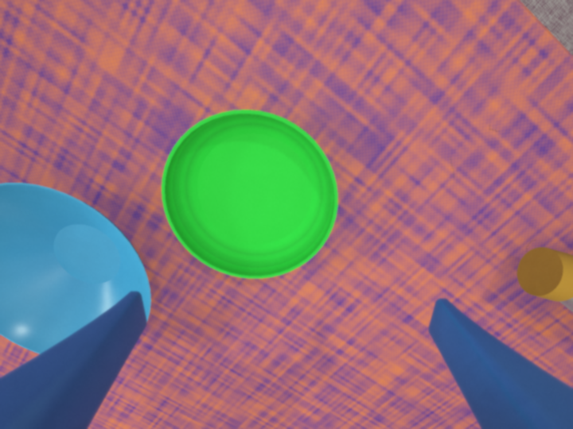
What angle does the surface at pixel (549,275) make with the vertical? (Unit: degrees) 0 degrees
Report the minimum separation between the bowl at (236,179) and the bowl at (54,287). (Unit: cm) 2.4 centimetres
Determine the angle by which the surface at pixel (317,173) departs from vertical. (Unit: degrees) 49 degrees
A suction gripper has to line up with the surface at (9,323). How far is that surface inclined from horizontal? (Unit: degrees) 50 degrees
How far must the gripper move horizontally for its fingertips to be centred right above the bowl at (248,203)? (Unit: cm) 3.1 centimetres
